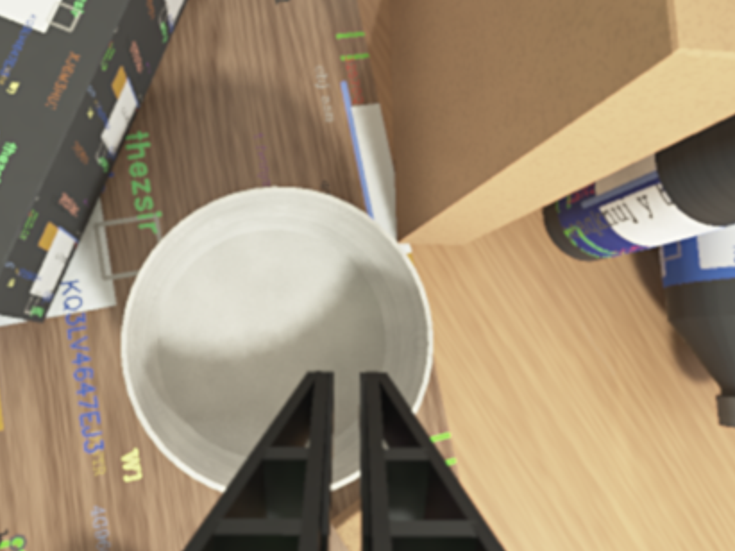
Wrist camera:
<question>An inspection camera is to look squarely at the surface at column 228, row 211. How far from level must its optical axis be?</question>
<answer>4 deg</answer>
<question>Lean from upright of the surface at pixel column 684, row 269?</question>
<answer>6 deg</answer>
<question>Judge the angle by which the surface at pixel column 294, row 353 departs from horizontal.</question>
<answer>0 deg</answer>
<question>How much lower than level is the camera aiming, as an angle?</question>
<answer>76 deg</answer>
